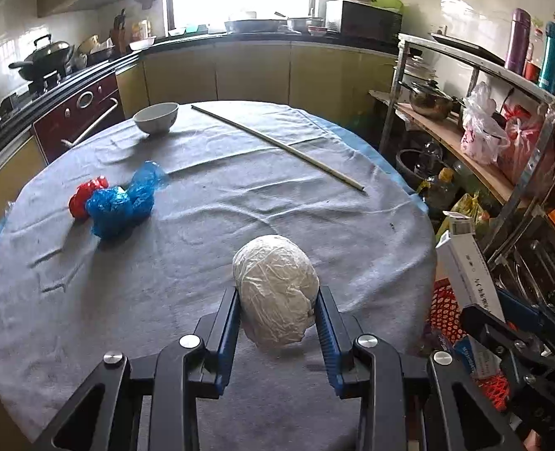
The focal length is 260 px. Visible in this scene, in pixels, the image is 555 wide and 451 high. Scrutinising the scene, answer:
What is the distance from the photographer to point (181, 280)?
0.898 feet

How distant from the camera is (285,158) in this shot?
0.455 m

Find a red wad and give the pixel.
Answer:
(85,198)

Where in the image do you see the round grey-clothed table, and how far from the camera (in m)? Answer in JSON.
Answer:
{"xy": [192, 233], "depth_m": 0.324}

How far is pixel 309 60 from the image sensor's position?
4.032 feet

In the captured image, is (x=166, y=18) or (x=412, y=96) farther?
(x=166, y=18)

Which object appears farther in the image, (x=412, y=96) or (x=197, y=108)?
(x=412, y=96)

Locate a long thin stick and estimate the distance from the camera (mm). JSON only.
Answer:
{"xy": [283, 145], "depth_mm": 482}

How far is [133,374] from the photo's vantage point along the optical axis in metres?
0.062

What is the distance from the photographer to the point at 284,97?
1371 millimetres

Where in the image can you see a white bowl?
[156, 117]

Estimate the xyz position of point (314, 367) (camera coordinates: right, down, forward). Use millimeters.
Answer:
(35, 131, 210)

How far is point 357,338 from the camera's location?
7.9 centimetres

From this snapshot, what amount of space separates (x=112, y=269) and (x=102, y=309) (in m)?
0.057

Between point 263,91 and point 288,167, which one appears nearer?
point 288,167

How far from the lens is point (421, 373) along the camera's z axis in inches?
2.47

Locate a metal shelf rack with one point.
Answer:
(536, 155)

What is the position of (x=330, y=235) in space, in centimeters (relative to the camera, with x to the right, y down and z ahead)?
(6.9, 1.2, 32.8)

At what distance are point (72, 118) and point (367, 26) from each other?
5.447ft

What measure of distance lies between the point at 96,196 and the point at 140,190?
71 mm

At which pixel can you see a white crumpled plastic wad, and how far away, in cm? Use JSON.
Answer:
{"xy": [275, 287], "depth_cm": 9.9}

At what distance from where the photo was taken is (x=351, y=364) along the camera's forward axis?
0.071 m

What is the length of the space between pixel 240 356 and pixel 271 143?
399 millimetres
